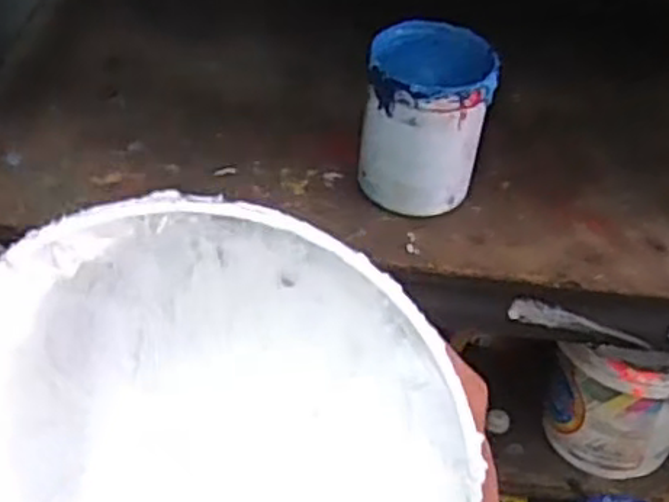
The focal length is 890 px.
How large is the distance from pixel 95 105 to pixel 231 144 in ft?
0.326

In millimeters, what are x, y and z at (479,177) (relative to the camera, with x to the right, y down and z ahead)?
(97, -49, 591)

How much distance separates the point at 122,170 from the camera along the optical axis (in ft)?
1.882

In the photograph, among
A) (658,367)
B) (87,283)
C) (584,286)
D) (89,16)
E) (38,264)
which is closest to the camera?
(38,264)

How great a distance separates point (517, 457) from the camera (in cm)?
71.2

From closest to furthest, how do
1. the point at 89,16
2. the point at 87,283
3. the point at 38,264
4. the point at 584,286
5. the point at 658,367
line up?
the point at 38,264 < the point at 87,283 < the point at 584,286 < the point at 658,367 < the point at 89,16

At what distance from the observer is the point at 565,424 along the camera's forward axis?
0.687 meters

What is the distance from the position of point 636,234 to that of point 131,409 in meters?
0.376

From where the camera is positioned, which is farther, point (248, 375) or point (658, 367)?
point (658, 367)

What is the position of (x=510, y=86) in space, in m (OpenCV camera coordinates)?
(0.135, -0.126, 0.679)

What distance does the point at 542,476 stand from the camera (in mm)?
694

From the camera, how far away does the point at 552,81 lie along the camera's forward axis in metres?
0.692

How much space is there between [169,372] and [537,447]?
1.627 feet

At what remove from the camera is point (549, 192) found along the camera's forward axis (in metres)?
0.590

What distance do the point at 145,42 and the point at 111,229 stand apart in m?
0.499

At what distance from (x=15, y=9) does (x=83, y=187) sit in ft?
1.305

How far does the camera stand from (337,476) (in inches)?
9.92

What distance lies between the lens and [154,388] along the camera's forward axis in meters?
0.289

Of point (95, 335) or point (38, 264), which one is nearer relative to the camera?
point (38, 264)

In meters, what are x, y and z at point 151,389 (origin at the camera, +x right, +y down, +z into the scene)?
(-0.059, 0.045, 0.289)

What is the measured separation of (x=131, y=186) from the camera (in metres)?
0.561

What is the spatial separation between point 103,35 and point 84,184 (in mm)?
166

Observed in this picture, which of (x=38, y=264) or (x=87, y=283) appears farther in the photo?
(x=87, y=283)
